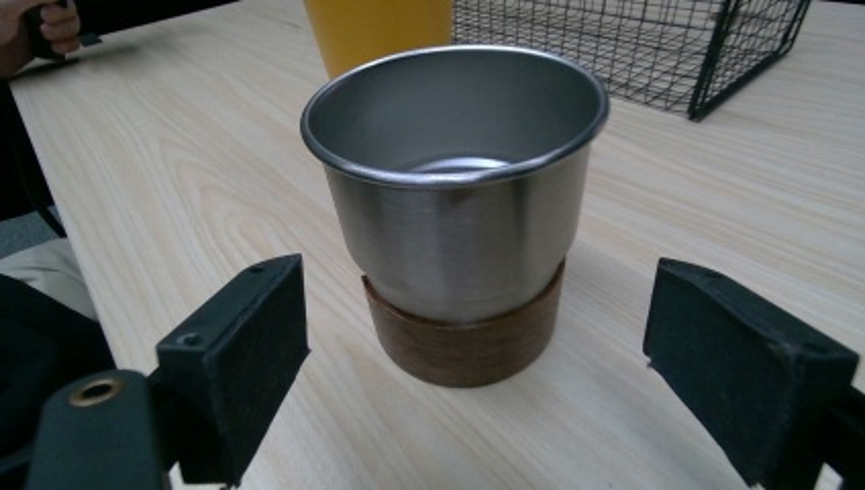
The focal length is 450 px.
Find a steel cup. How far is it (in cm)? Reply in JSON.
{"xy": [460, 205], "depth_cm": 9.4}
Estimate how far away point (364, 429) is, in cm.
13.8
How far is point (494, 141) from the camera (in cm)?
15.5
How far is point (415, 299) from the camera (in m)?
0.12
